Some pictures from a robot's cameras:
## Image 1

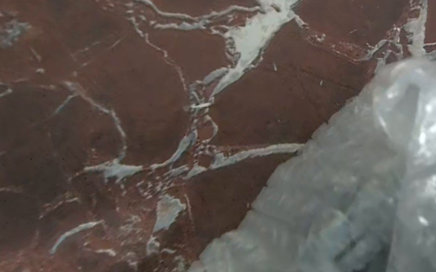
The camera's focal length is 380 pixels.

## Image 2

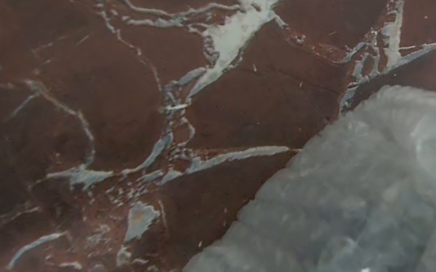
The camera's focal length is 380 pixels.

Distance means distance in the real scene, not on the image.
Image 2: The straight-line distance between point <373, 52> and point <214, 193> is 99mm.
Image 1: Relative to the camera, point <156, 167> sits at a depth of 169mm.
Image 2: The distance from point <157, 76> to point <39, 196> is 54mm.
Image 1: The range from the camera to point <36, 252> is 169mm.
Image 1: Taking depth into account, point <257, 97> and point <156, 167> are 49mm apart.
